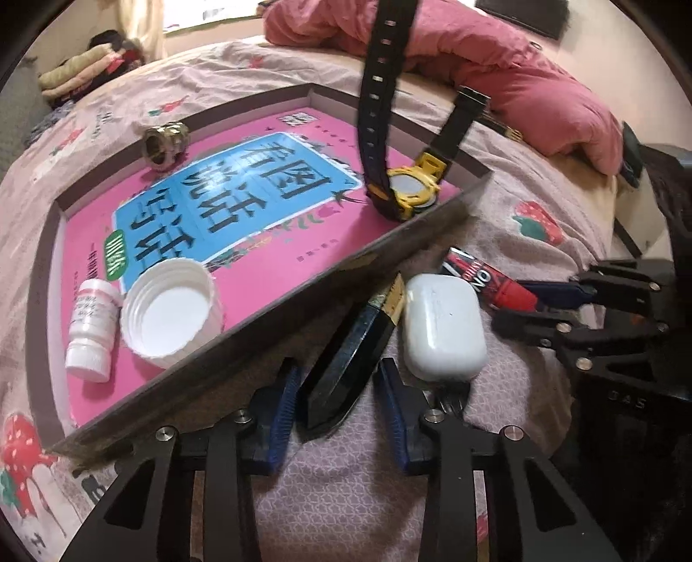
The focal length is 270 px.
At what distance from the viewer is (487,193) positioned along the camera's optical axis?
19.2 cm

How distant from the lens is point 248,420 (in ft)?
0.240

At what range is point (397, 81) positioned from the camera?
2.74 inches

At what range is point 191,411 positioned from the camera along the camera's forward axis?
97mm

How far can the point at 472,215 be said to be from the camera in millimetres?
176

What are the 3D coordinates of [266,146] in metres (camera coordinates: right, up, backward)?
(-0.064, 0.127, -0.195)

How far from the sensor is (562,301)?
12.7 centimetres

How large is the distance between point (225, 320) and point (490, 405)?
0.440ft

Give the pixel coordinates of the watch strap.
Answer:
[383, 65]

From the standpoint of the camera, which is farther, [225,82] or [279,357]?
[225,82]

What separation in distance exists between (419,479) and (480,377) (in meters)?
0.058

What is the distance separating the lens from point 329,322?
127mm

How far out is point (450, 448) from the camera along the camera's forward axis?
61 millimetres

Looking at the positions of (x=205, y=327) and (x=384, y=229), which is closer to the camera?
(x=205, y=327)

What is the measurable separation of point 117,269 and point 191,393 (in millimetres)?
103

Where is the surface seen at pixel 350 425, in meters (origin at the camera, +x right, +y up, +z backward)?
(0.004, -0.055, -0.105)

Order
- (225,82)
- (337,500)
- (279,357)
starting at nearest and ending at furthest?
1. (337,500)
2. (279,357)
3. (225,82)

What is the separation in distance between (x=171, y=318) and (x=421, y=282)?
0.123m
